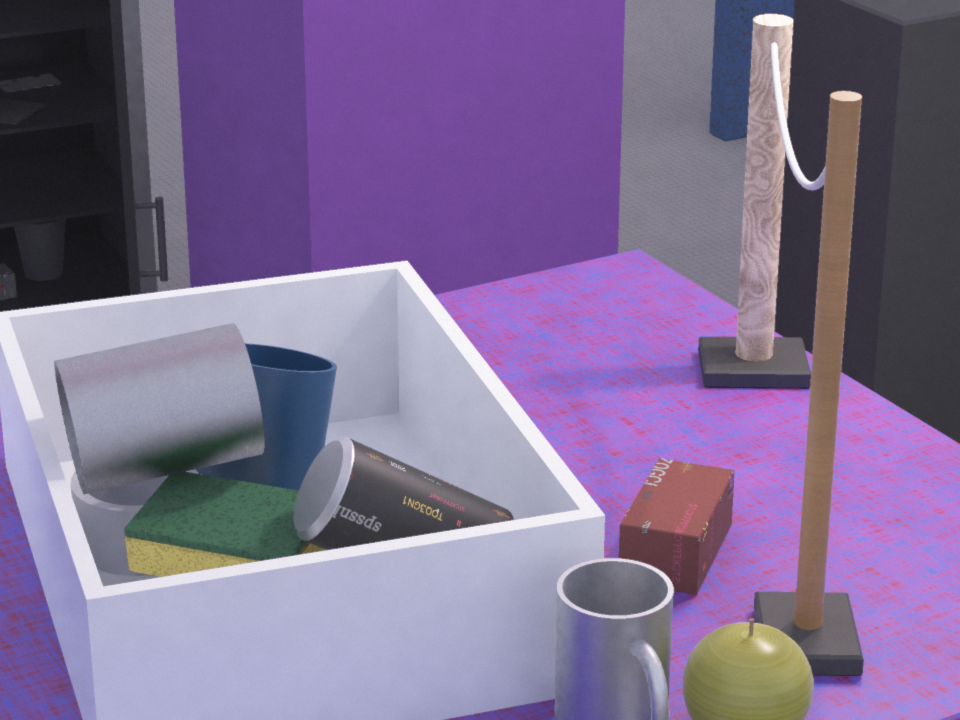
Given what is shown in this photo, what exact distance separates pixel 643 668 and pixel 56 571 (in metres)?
0.370

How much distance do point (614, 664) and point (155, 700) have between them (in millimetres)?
257

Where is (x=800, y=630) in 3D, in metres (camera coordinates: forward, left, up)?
(1.405, -0.197, -0.166)

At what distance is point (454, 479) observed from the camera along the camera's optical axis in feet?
5.182

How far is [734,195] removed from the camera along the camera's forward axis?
4.140 m

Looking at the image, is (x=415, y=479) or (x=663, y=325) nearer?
(x=415, y=479)

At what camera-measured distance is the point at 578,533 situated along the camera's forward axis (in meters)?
1.320

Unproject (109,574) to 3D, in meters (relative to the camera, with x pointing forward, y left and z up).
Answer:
(1.489, 0.241, -0.140)

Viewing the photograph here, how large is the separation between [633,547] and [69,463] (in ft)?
1.392

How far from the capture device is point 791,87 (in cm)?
287.7

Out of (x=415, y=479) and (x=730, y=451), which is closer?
(x=415, y=479)

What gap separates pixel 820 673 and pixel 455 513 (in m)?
0.244

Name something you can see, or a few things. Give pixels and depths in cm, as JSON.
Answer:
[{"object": "sponge", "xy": [212, 526], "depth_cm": 136.8}, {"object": "box", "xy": [679, 521], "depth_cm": 147.1}]

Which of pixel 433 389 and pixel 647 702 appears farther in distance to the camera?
pixel 433 389

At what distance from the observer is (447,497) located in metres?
1.354

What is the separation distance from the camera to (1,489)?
5.248ft

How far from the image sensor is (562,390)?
5.720 feet

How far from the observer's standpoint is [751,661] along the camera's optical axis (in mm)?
1282
